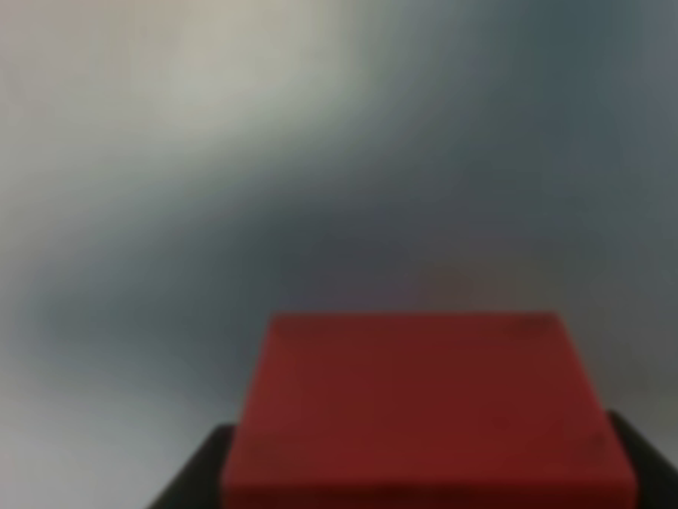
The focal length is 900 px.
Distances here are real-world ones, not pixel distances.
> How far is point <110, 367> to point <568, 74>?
8.4cm
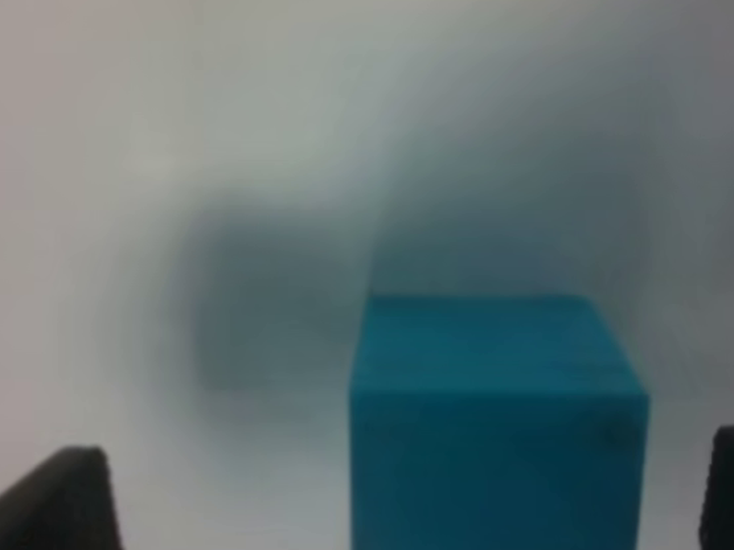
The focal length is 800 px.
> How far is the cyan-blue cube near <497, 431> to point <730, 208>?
6.6cm
